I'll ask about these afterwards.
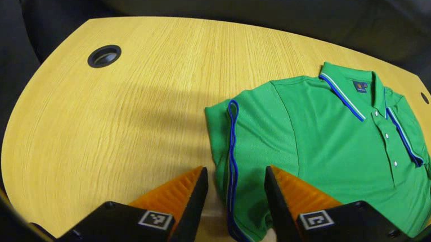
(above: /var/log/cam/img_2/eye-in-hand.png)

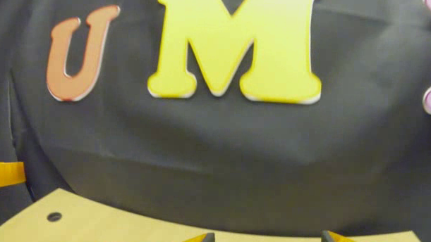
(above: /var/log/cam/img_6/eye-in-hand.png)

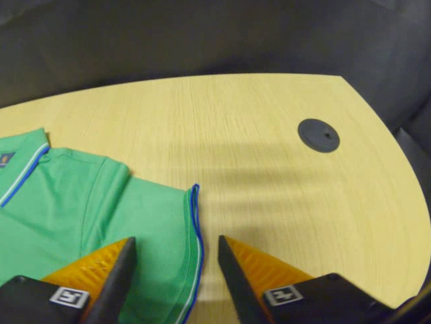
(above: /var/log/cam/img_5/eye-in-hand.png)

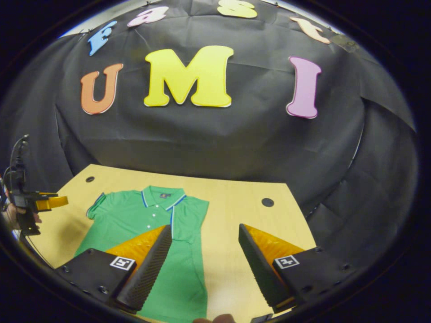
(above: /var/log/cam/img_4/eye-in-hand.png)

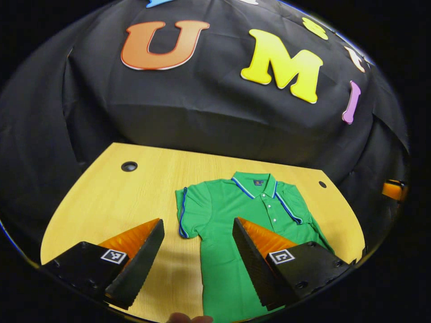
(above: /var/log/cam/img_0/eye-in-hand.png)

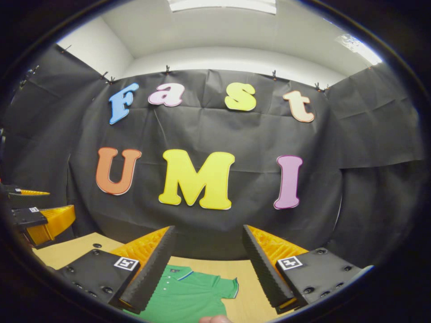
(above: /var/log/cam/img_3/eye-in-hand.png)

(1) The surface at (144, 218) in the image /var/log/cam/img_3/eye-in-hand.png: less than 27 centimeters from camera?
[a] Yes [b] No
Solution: [b]
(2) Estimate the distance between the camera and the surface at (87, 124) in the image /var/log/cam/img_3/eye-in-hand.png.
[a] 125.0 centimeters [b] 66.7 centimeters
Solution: [b]
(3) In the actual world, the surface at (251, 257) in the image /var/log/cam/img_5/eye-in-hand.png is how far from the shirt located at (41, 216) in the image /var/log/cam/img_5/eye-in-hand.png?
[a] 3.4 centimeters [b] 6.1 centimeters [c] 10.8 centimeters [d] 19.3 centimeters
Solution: [d]
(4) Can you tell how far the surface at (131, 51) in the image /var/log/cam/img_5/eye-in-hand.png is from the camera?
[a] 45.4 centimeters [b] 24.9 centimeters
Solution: [b]
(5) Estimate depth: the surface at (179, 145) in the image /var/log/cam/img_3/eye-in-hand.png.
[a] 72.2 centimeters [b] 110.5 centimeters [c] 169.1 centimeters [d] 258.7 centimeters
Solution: [a]
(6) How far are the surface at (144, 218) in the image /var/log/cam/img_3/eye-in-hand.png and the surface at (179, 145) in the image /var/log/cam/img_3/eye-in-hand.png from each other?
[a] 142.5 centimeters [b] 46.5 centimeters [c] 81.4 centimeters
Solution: [b]
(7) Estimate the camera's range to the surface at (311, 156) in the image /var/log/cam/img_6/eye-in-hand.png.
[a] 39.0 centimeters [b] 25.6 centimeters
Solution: [a]
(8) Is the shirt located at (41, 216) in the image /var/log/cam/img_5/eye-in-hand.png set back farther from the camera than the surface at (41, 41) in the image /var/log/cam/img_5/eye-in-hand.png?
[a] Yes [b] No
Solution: [b]
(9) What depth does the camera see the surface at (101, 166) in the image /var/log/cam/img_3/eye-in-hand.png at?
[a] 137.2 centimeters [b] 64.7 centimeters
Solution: [b]
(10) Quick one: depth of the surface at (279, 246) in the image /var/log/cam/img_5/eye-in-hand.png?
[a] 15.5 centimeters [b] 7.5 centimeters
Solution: [a]
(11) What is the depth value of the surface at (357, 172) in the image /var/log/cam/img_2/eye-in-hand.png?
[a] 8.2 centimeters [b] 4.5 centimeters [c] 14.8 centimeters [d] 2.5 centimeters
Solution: [c]
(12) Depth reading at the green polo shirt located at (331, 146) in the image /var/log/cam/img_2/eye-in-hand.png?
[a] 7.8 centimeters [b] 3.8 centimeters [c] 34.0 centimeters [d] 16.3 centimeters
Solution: [d]
